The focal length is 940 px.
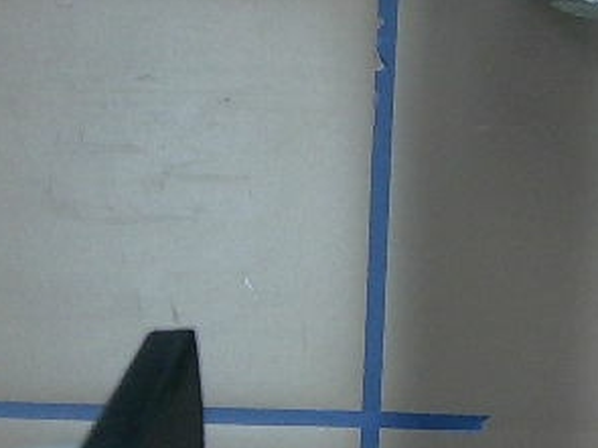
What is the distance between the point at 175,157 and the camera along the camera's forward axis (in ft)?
1.54

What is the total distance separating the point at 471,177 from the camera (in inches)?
18.21

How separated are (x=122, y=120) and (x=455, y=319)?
0.633ft

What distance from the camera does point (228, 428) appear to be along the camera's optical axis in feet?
1.65

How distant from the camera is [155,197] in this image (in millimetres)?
477

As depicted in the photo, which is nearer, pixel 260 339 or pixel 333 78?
pixel 333 78

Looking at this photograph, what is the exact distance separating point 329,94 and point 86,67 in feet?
0.39

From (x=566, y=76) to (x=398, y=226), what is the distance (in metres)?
0.11

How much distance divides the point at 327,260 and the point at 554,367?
5.10 inches

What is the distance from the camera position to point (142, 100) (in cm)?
46.5

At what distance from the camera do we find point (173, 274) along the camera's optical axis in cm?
48.6

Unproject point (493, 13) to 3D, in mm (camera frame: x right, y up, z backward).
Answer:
(94, 102, -443)

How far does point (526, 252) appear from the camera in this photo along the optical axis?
46.9 cm

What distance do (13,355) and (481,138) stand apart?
260 millimetres

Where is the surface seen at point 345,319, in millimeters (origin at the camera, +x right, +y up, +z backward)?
(24, -48, -484)

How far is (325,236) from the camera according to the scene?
1.557 ft

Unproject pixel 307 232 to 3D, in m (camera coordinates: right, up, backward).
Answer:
(0.004, -0.004, -0.475)

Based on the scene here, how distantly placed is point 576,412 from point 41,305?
278 mm

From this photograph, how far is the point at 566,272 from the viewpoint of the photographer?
470mm
